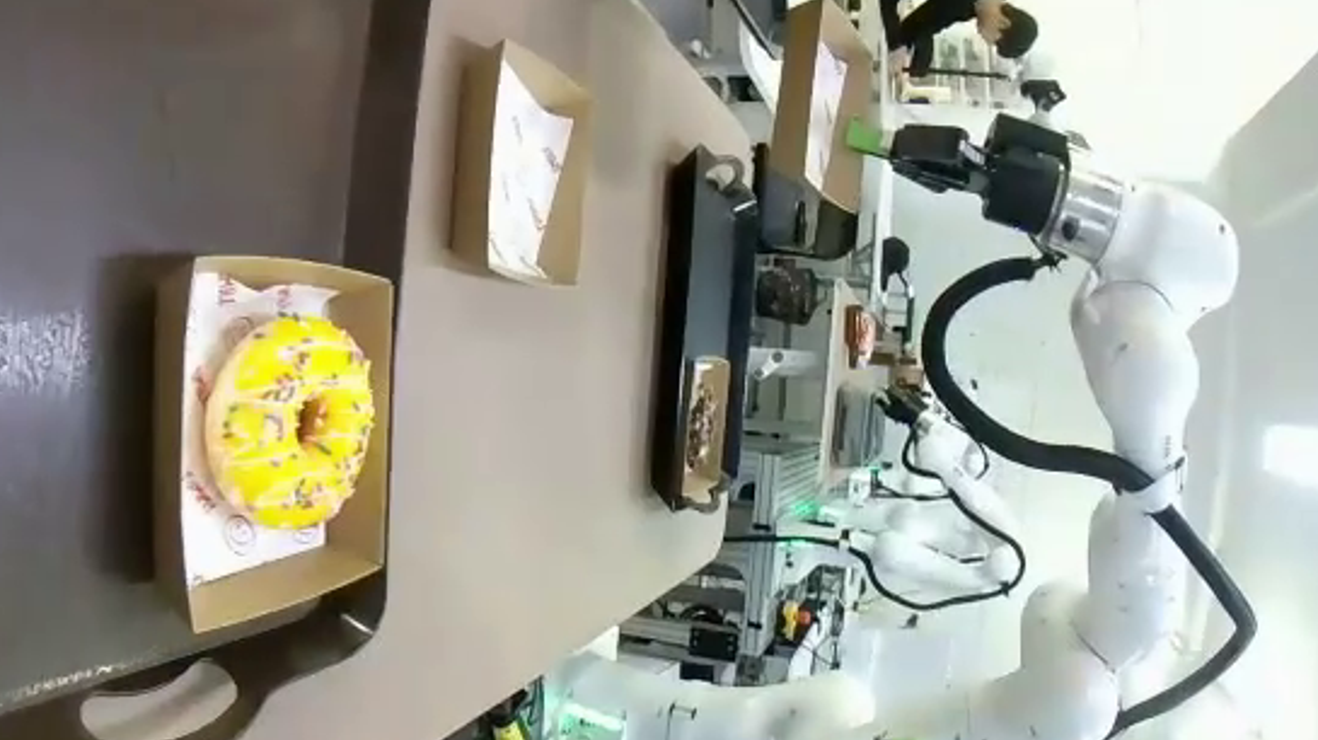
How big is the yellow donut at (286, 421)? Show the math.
Actual size ~ 9.1 cm
Edges: (288, 315), (288, 528)
Size in the image = 528 - 315 = 213 px
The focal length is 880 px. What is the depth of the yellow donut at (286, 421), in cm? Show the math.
Distance from the camera = focal length * actual size / size in the image = 880 * 9.1 / 213 = 37.6 cm
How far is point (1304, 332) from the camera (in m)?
2.660
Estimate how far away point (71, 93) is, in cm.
25.5
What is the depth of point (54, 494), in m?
0.278
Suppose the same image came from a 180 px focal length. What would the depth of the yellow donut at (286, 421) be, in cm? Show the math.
Distance from the camera = focal length * actual size / size in the image = 180 * 9.1 / 213 = 7.7 cm
